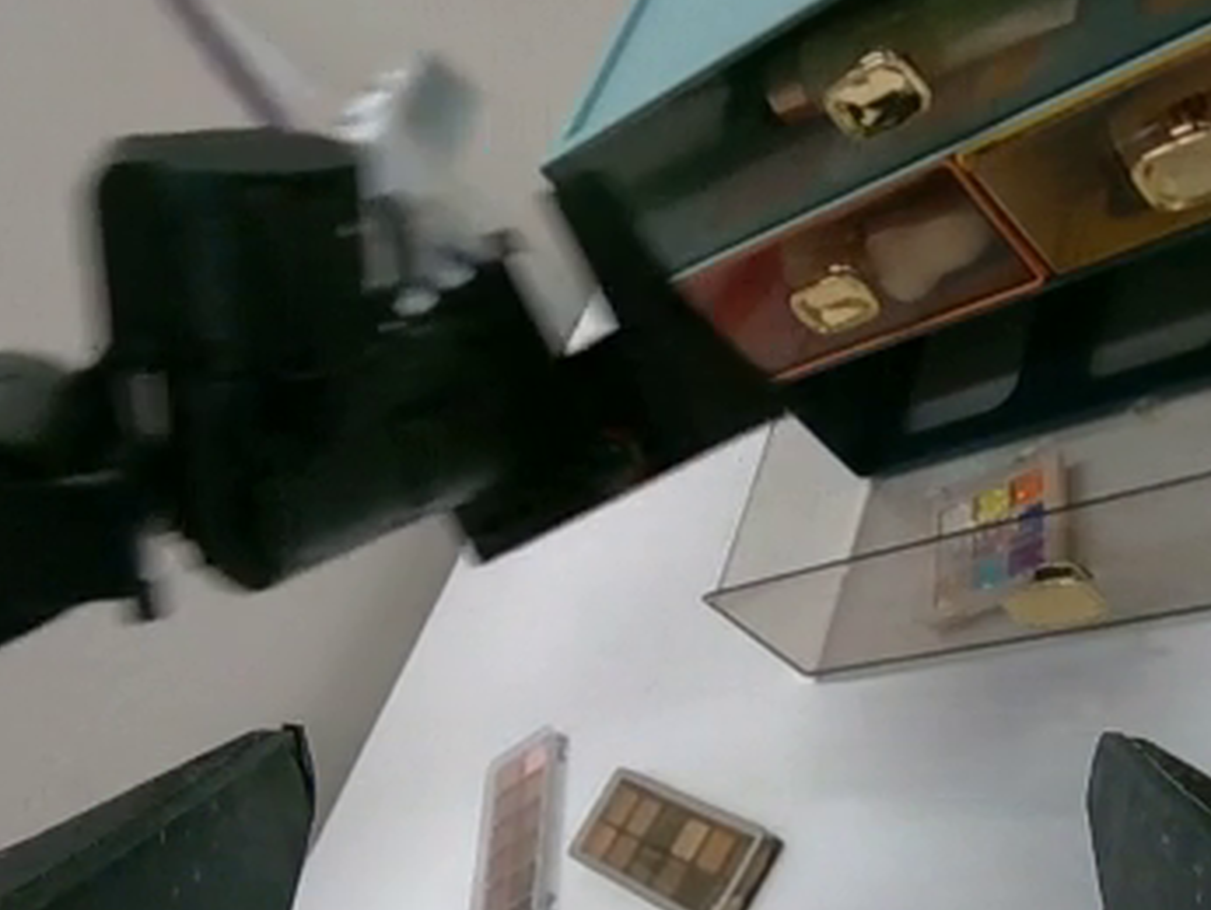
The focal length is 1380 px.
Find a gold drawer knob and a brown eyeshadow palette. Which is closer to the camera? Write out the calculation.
Gold drawer knob: at (880, 92), depth ~ 48.8 cm
Brown eyeshadow palette: at (663, 845), depth ~ 64.9 cm
Compare the depths: 48.8 < 64.9
Closer to the camera: gold drawer knob
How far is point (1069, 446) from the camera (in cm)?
62.3
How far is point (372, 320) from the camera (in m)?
0.37
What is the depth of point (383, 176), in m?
0.40
